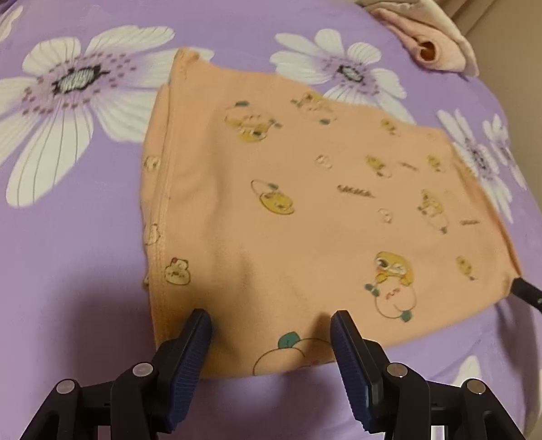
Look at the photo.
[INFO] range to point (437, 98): 440 millimetres
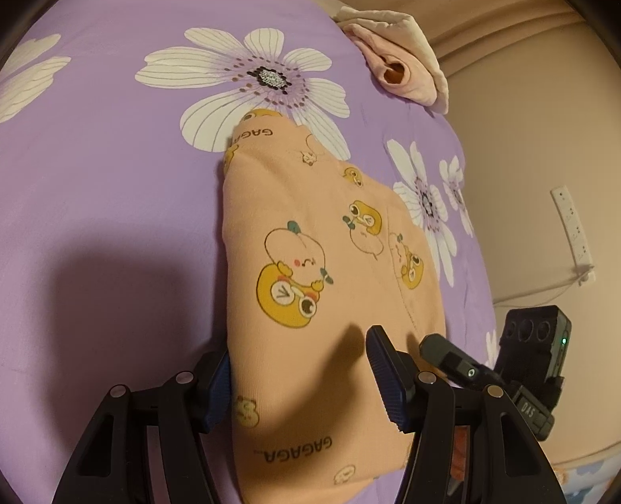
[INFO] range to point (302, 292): 110 millimetres
